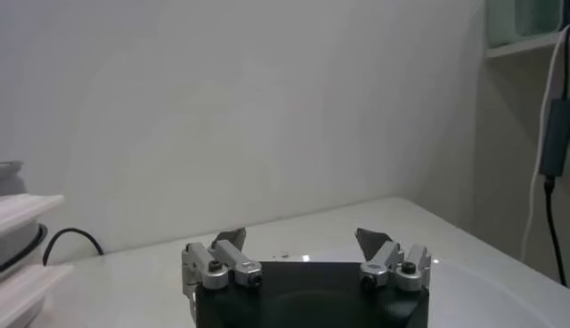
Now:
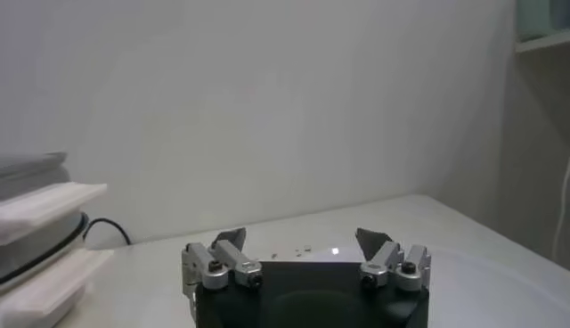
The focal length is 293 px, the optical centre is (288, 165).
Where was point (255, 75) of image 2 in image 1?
[231, 78]
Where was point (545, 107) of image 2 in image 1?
[514, 111]
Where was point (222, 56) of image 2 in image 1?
[197, 59]
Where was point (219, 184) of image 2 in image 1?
[196, 189]
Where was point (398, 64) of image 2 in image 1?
[375, 68]
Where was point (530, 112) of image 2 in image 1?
[501, 116]
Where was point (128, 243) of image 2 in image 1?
[100, 253]
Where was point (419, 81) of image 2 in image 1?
[395, 85]
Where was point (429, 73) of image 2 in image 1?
[405, 77]
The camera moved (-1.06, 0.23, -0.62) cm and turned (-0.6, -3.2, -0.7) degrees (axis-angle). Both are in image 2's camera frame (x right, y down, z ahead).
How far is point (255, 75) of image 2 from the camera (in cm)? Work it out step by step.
In image 1: (231, 78)
Lens distortion: small
Without the rotation = (231, 78) rotated by (0.6, 3.2, 0.7) degrees = (249, 75)
Shift in x = 249 − 255 = -6 px, too small to triangulate
Estimated depth ≈ 53.9 cm
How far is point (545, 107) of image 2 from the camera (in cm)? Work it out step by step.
In image 1: (514, 111)
Lens distortion: small
Without the rotation = (514, 111) rotated by (0.6, 3.2, 0.7) degrees = (543, 108)
Shift in x = 543 − 545 = -2 px, too small to triangulate
Estimated depth ≈ 61.3 cm
